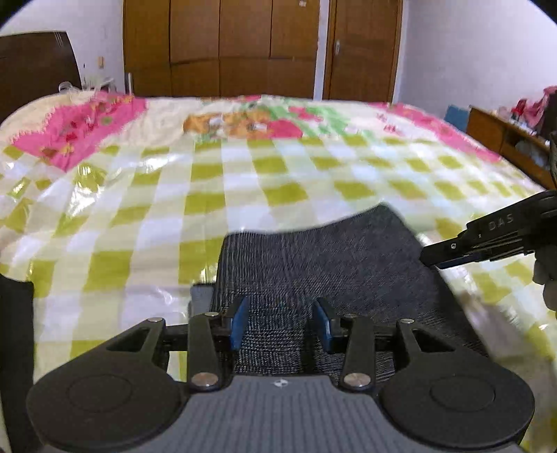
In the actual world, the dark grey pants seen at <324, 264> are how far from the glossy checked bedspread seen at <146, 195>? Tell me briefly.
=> approx 30.5 centimetres
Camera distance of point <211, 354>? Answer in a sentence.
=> It's roughly 7.2 centimetres from the lens.
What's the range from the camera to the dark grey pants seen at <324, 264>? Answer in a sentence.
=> That's 21.3 centimetres.
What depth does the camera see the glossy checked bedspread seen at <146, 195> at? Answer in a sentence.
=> I'd say 36.6 centimetres.
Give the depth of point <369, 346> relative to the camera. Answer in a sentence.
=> I'd estimate 7.6 centimetres.
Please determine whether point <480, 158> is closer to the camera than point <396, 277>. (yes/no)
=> No
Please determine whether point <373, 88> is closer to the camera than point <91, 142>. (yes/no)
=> No
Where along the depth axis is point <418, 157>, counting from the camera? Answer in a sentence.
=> That's 54.3 centimetres.
